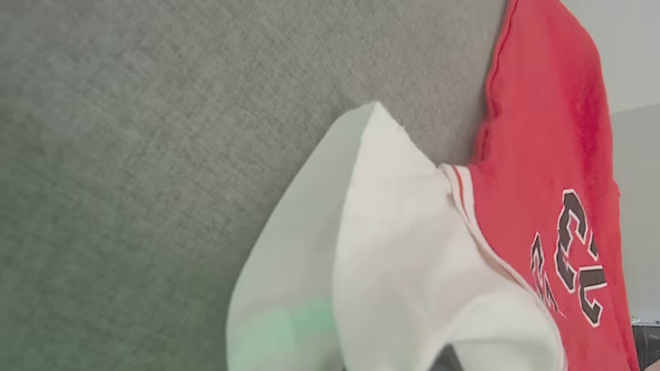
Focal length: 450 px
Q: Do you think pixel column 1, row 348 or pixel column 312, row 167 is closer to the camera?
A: pixel column 1, row 348
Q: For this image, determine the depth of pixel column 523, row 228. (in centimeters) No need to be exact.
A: 24 centimeters
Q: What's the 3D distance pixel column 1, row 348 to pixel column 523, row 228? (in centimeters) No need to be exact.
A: 22 centimeters
